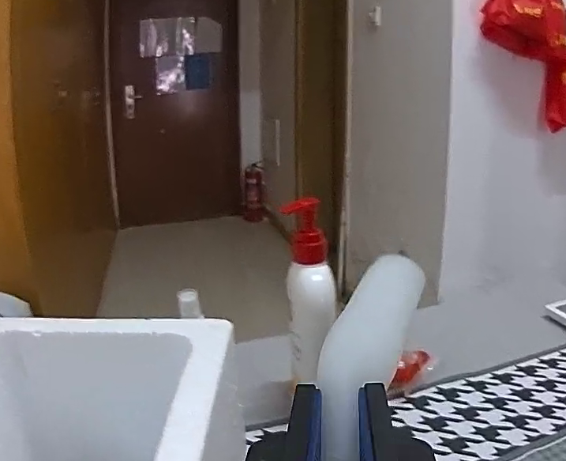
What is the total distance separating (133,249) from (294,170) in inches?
49.72

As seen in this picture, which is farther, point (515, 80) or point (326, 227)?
point (326, 227)

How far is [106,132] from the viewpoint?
3582 mm

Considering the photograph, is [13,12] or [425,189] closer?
[13,12]

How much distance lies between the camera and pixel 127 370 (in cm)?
27.0

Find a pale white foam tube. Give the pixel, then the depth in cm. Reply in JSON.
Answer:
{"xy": [361, 354], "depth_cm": 13.7}

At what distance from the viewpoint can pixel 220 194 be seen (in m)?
3.967

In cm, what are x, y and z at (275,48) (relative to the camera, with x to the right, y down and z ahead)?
(-7.1, -127.0, 324.3)

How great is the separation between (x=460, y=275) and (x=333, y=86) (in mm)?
1621

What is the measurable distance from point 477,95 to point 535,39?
0.883ft

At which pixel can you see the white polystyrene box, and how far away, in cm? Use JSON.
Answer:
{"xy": [49, 433], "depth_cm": 28.0}

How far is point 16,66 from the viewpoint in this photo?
1.194 meters

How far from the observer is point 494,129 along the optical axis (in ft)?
4.705

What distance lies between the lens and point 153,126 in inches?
145.10

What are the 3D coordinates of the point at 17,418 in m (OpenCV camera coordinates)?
(-0.184, 0.121, 0.277)

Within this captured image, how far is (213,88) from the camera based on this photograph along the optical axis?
3724 mm

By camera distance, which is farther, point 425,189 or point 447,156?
point 425,189

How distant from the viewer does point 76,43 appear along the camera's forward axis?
219.0cm

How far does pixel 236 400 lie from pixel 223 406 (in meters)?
0.044
